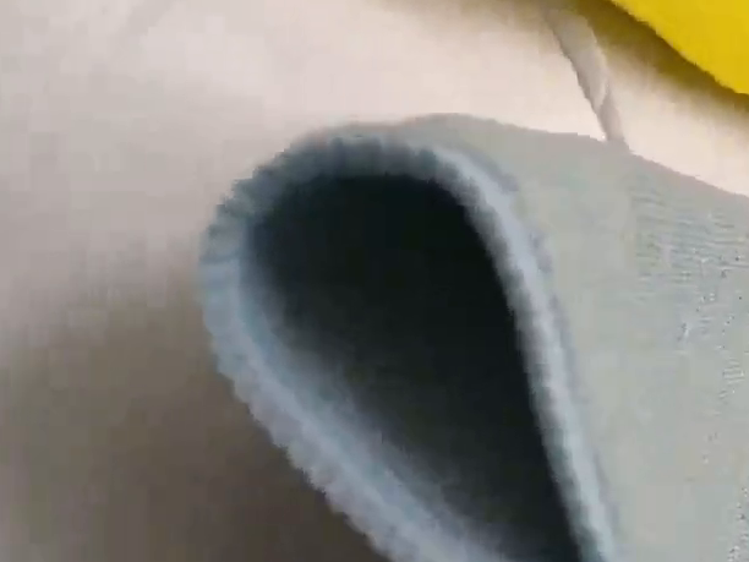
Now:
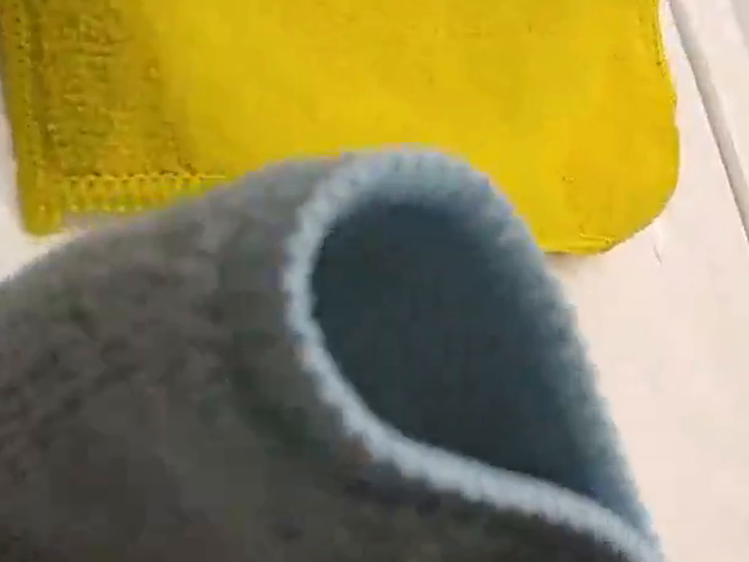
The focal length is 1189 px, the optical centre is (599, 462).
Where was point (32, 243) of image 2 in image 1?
out of view
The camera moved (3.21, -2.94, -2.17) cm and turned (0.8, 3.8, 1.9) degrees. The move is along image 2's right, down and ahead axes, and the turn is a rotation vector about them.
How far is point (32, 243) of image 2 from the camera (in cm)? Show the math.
Match in image 1: out of view, so can't triangulate
Estimated depth ≈ 17.2 cm
